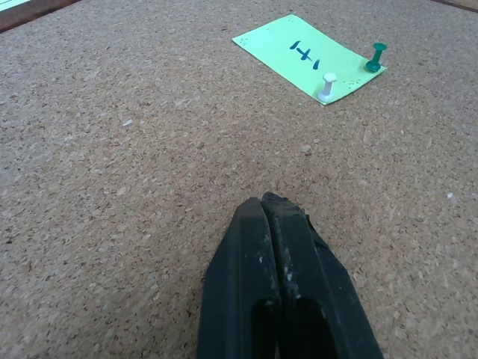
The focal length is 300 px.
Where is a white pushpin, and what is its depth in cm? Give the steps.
Pixel: (326, 96)
Edges: (323, 102), (332, 72)
Apparent size = √((332 − 323)² + (102 − 72)²) = 31 px
True size ≈ 1.4 cm
Distance from the camera = focal length × true size / apparent size = 300 × 1.4 / 31 = 13.5 cm
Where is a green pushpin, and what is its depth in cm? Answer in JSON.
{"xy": [372, 65], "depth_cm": 15.6}
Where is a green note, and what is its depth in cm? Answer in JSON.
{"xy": [291, 46], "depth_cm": 16.9}
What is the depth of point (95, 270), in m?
0.089
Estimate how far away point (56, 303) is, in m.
0.083
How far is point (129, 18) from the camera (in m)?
0.179
